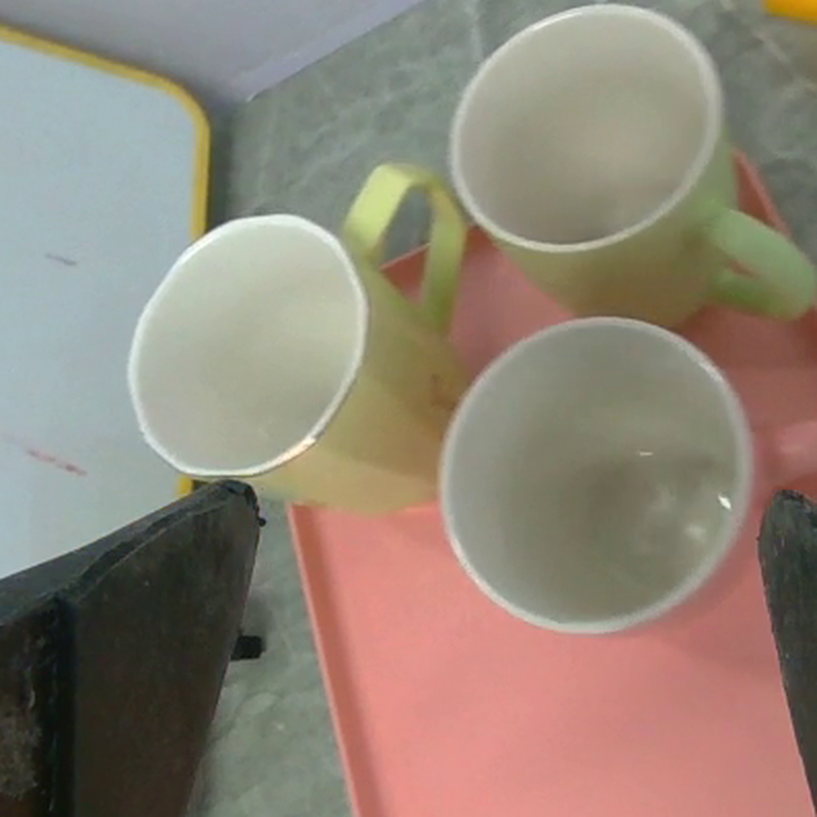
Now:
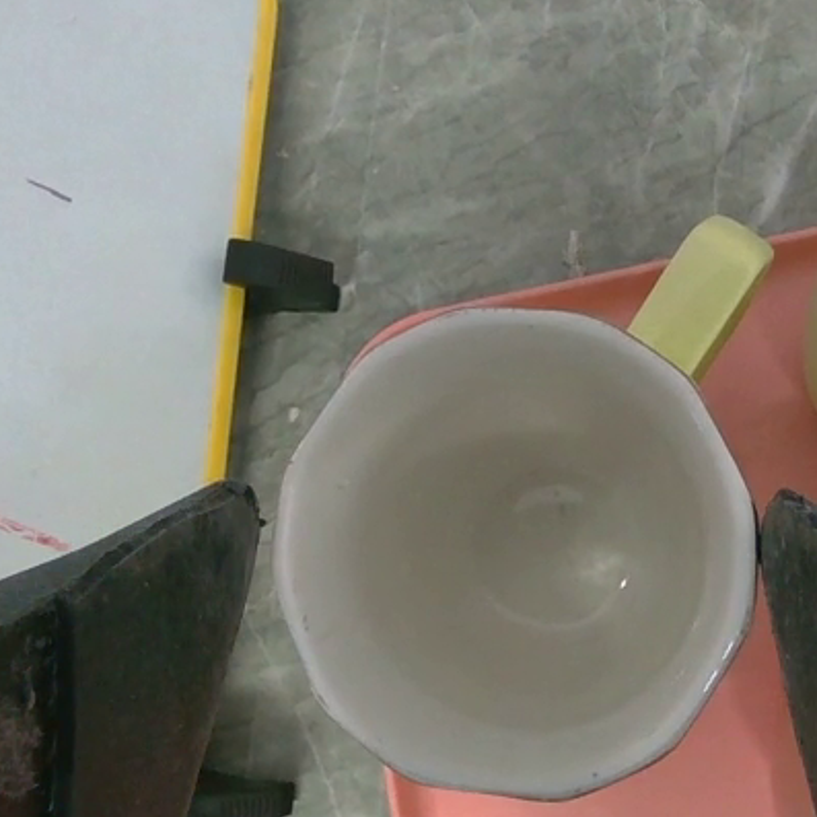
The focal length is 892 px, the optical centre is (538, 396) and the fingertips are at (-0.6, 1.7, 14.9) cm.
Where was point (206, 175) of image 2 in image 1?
[168, 241]
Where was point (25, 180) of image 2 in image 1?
[42, 254]
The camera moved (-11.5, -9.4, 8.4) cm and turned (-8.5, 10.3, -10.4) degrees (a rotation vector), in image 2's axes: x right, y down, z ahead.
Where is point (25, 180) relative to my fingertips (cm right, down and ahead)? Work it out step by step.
Match in image 1: (42, 254)
Lens distortion: small
Corrected for the turn = (42, 254) rotated by (8.5, -10.3, 10.4) degrees = (-169, -35)
Parallax in y = -35 − 180 = -215 px
Pixels from centre = -35 − 396 = -431 px
Depth = (focal length × move down − pixels from centre × move ahead) ÷ parallax = (892 × (-9.4) − (-431) × 8.4) ÷ (-215) = (-8384.8 − (-3620.4)) ÷ (-215) = -4764.4 ÷ (-215) = 22.2 cm
Right of the camera ≈ -13.0 cm
Down from the camera ≈ -5.4 cm
From the fingertips = (right, down, depth) − fingertips = (-13.0, -5.4, 22.2) − (-0.6, 1.7, 14.9) = (-12.4, -7.1, 7.3) cm
Between the fingers? no
